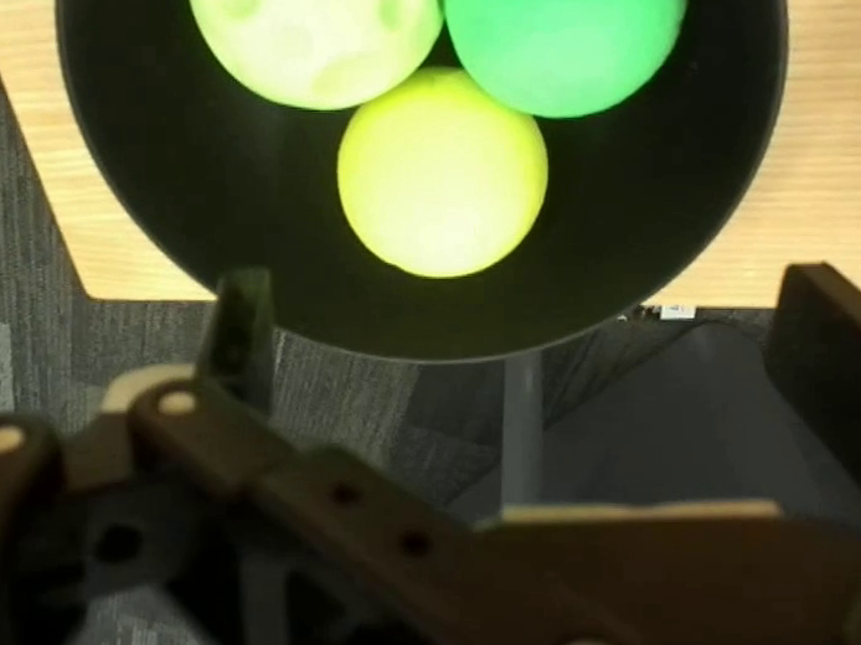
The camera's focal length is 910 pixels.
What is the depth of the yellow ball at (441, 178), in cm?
24.4
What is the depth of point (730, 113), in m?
0.215
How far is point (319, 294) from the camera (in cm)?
26.6
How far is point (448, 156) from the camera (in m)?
0.232
